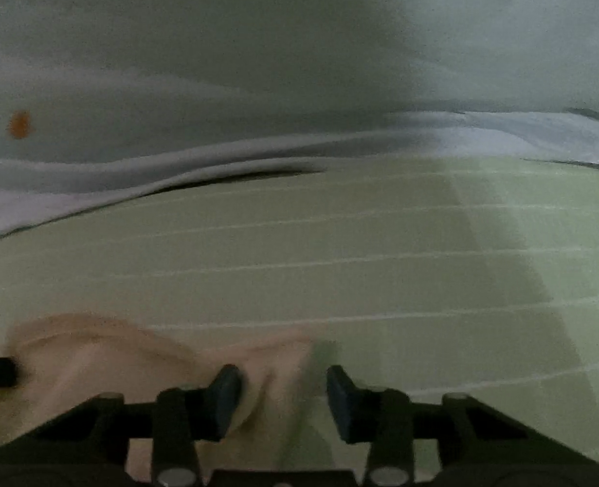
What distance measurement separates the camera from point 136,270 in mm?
240

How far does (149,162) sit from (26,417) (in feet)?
0.805

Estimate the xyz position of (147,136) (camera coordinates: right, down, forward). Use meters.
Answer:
(-0.137, -0.101, 0.304)

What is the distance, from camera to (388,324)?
17.8cm

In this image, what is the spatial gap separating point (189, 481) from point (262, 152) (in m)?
0.294

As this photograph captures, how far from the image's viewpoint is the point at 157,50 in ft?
0.806

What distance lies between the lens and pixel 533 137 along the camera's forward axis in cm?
29.8

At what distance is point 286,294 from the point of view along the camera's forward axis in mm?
203

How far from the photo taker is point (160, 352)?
16.7cm

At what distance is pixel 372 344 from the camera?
0.170 metres

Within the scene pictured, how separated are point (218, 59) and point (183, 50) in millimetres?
29

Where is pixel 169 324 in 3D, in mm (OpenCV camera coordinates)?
(-74, 45, 195)

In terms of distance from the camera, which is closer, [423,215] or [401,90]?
[423,215]

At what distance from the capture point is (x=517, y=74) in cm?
26.8

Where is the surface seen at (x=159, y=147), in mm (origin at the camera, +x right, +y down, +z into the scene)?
(-128, -92, 314)

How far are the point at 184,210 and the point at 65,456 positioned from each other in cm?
25.2

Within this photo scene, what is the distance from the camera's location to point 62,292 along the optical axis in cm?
23.5

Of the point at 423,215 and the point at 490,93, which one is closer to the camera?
the point at 423,215

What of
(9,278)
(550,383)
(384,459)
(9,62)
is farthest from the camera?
(9,278)

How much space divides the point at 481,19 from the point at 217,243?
0.280 m

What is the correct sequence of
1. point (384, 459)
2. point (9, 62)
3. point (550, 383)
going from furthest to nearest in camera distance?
point (9, 62) > point (550, 383) > point (384, 459)

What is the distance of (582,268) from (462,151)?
0.151m

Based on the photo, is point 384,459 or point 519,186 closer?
point 384,459
